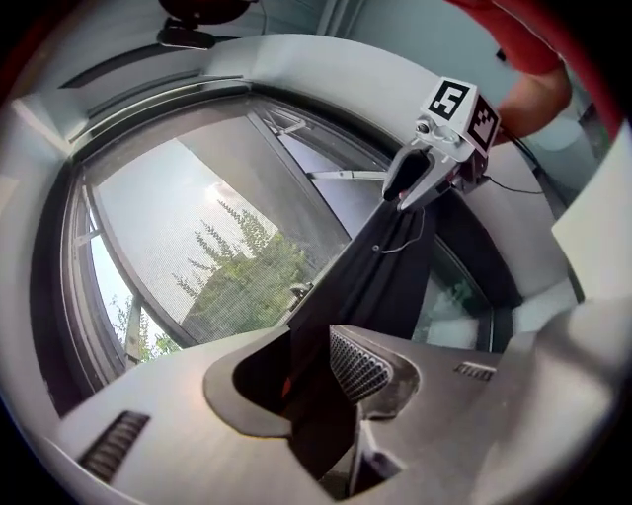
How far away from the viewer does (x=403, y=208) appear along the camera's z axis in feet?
0.621

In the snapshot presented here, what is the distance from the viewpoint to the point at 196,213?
0.371 m

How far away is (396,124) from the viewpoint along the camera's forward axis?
31.2 cm

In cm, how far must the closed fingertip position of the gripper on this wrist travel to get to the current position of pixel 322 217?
57.4

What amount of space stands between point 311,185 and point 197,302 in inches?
22.17

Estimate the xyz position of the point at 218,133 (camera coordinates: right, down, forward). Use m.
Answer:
(-0.367, -0.462, 0.425)

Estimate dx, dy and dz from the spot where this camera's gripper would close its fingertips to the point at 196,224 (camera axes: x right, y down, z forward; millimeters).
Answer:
(-354, -138, 258)

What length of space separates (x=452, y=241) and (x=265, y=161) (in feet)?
2.491

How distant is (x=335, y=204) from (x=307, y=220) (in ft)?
0.449

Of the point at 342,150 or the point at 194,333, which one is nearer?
the point at 194,333

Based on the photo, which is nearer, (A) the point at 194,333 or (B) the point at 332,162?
(A) the point at 194,333

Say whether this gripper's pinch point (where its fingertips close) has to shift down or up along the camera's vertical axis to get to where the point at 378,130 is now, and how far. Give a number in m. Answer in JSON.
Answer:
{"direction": "up", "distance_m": 0.405}

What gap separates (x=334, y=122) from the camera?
1.208ft

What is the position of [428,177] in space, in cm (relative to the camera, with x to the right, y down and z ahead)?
(14.9, -10.0, 15.5)

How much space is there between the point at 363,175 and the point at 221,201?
0.467 metres

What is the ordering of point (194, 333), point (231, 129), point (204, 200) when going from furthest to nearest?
point (231, 129), point (204, 200), point (194, 333)

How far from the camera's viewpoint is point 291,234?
0.556 metres

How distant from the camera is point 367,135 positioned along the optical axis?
356 mm

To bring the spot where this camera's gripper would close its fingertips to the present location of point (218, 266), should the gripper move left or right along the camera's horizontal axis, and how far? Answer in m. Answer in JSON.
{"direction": "left", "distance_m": 0.285}

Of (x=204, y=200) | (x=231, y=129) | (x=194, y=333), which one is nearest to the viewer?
(x=194, y=333)

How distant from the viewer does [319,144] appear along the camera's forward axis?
1.524ft

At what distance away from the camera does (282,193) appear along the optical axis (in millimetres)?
561

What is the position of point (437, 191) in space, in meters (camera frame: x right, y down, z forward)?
(0.170, -0.084, 0.162)

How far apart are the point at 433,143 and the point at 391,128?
27.4cm

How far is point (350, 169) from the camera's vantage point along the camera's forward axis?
46.4cm

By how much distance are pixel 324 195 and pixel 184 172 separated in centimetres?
52.6

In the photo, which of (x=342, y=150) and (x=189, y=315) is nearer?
(x=189, y=315)
